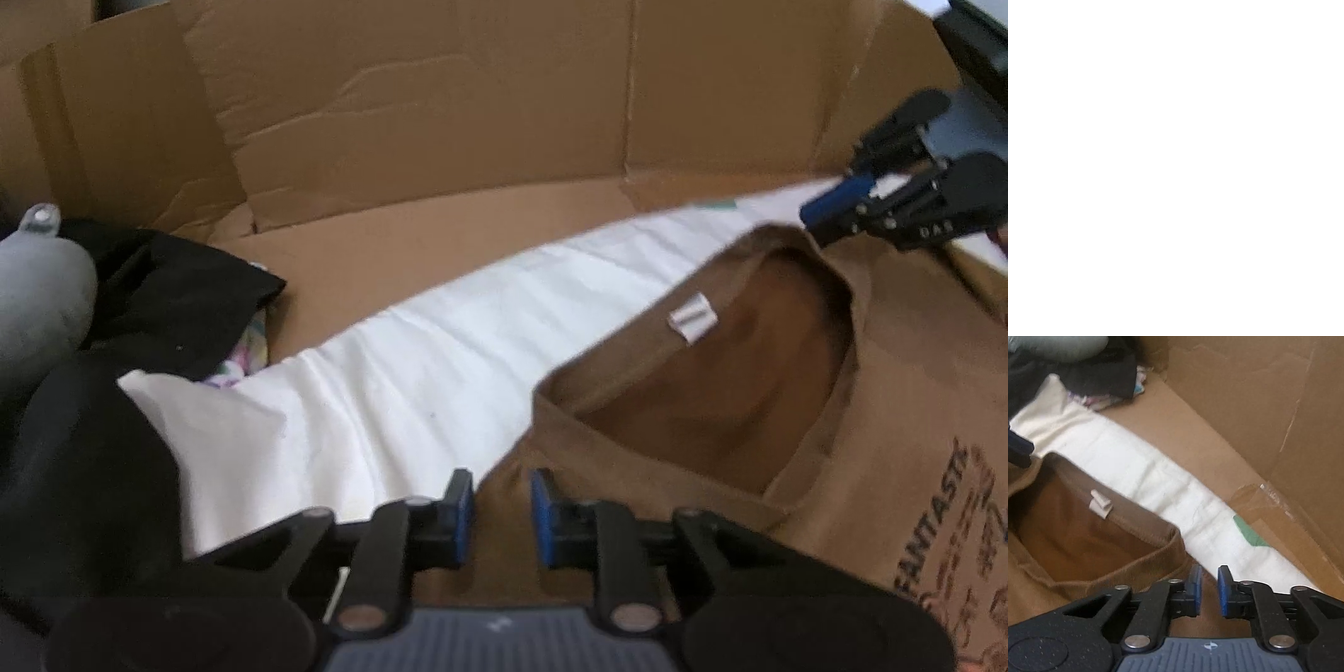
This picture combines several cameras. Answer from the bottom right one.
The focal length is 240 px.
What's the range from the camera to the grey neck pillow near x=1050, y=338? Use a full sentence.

The distance from the camera to the grey neck pillow near x=1050, y=338 comes out to 12.2in.

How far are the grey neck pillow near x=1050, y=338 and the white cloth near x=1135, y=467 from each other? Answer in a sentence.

The direct distance between the grey neck pillow near x=1050, y=338 and the white cloth near x=1135, y=467 works out to 12.1in.

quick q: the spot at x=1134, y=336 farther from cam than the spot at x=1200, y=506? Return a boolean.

true

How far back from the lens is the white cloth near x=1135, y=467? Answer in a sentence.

Along the camera's viewing axis, the white cloth near x=1135, y=467 is 10.6in out.

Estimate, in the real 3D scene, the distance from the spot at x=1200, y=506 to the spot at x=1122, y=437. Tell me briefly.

The spot at x=1200, y=506 and the spot at x=1122, y=437 are 5.6in apart.

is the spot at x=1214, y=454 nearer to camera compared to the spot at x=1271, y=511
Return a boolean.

false

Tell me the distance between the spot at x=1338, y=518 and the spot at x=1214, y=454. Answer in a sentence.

The real-world distance between the spot at x=1338, y=518 and the spot at x=1214, y=454 is approximately 6.8in.

